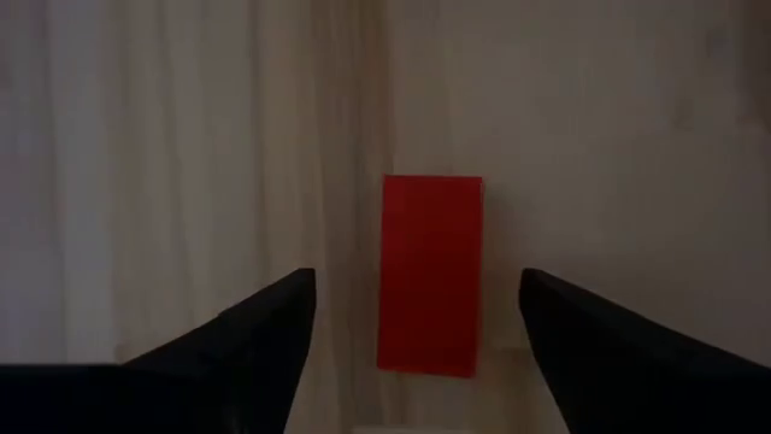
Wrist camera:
how much do we translate the arm in the plane at right angles to the fingers to target the red block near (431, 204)
(in cm) Round it. Number only. Positive means left and down.
Answer:
0, -2
What's the depth to the red block in cm? Round it. Number only.
Answer:
11
